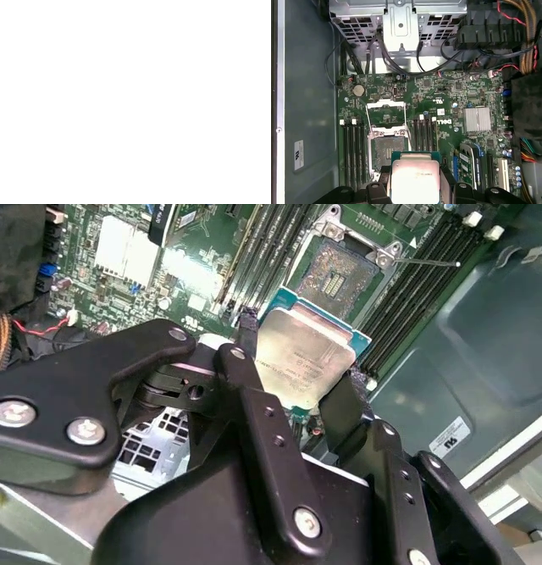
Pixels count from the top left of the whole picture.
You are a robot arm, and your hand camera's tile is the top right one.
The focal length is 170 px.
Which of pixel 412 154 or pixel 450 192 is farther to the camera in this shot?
pixel 412 154

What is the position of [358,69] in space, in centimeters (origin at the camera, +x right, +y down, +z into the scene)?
(-8.8, -6.4, 31.6)

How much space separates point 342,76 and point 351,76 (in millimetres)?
28

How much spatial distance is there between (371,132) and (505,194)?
0.230m

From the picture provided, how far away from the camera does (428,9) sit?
23.4 cm

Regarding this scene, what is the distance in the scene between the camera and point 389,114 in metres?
0.302

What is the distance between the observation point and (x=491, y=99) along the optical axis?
1.011 feet

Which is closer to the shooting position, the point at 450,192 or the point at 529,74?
the point at 450,192

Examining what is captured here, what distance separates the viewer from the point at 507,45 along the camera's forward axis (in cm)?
25.7

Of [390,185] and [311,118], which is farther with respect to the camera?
[311,118]

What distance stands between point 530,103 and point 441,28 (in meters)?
0.179

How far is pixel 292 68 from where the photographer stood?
0.179m

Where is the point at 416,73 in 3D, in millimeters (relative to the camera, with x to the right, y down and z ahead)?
(19, -53, 298)

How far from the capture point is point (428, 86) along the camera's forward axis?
30.7cm

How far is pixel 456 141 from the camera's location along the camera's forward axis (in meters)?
0.301

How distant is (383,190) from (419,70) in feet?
0.834

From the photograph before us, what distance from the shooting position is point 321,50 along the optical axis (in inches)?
9.98

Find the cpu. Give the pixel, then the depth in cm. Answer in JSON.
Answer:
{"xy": [415, 176], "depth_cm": 14.5}
